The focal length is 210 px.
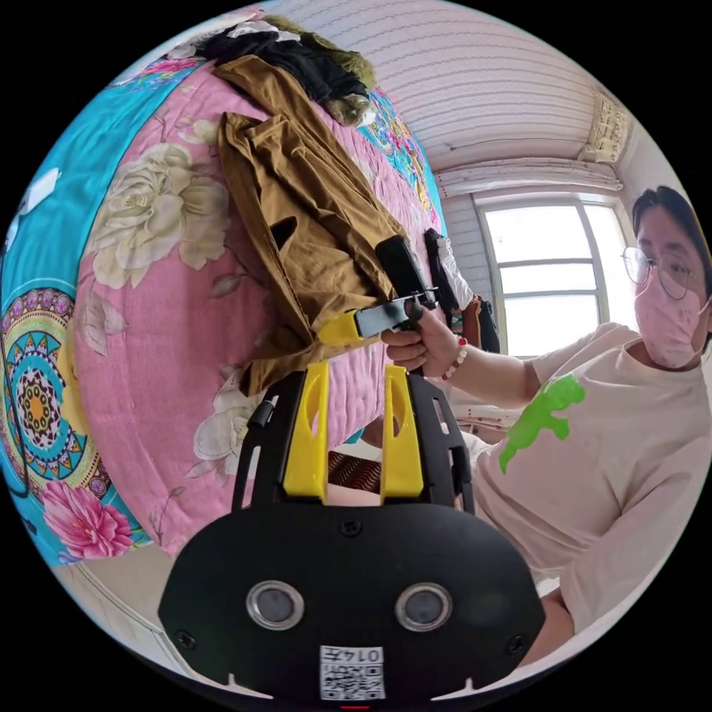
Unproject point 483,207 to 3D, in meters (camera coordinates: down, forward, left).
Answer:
(-1.757, 1.701, -1.415)

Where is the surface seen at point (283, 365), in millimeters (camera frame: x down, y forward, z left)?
(3, 228, 84)

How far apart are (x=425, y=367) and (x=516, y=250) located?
96.61 inches

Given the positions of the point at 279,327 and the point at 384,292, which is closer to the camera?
the point at 279,327

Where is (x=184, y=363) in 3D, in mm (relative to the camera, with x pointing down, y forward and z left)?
(1, 145, 152)

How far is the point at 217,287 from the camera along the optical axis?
0.555 ft

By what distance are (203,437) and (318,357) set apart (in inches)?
6.79

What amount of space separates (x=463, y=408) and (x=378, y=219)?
1976 mm

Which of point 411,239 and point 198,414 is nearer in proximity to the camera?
point 198,414

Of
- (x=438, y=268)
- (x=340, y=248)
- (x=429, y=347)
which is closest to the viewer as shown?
(x=429, y=347)

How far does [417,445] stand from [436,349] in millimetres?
225

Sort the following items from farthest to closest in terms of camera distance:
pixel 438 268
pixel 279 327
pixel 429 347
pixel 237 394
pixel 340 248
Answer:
pixel 438 268
pixel 340 248
pixel 429 347
pixel 279 327
pixel 237 394

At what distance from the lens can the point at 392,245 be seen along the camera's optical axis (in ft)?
0.811

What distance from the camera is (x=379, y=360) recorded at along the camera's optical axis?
451 millimetres

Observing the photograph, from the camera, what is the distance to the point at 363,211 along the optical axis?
1.259 feet

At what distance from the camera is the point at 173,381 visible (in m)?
0.136

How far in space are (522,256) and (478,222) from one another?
60.7 cm

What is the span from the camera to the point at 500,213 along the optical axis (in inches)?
64.99

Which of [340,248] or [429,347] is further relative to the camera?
[340,248]

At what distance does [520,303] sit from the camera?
177.7cm

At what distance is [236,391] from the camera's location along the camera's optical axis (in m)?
0.190

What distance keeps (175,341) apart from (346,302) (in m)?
0.233

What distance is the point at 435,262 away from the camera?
0.854 meters
